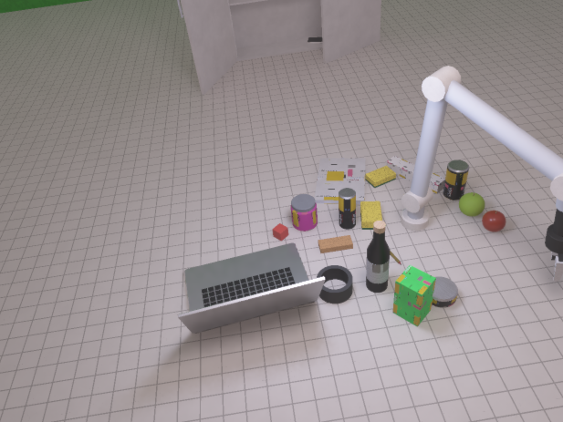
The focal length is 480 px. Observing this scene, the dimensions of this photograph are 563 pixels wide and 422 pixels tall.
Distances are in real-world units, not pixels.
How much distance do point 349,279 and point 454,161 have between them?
552mm

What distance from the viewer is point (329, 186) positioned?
167.6 centimetres

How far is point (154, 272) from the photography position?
1473 mm

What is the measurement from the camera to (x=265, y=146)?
193.7 centimetres

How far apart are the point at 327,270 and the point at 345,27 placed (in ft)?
5.012

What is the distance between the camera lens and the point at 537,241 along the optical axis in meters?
1.415

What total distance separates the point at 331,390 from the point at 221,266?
1.656 ft

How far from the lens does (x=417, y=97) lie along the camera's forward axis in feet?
6.910

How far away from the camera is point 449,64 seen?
7.600ft

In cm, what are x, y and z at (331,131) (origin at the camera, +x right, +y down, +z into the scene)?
(20.5, -32.4, 197.0)

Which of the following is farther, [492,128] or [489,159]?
[489,159]

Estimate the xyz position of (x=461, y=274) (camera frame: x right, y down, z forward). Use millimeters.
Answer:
(503, 179, 1349)

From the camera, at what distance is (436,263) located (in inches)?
54.62

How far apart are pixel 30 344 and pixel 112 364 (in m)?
0.263

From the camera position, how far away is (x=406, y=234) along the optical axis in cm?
148.7

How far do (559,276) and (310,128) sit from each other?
1119 mm

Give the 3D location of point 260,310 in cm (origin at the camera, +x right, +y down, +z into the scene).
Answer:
(-5.4, 25.7, 124.3)

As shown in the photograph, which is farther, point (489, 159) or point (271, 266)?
point (489, 159)

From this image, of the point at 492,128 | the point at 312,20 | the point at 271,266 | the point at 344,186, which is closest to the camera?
the point at 492,128

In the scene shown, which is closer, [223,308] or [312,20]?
[223,308]

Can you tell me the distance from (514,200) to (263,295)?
937 millimetres

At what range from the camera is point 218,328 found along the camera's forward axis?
50.88 inches

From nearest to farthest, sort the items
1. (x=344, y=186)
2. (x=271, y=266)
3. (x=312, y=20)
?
(x=271, y=266) < (x=344, y=186) < (x=312, y=20)
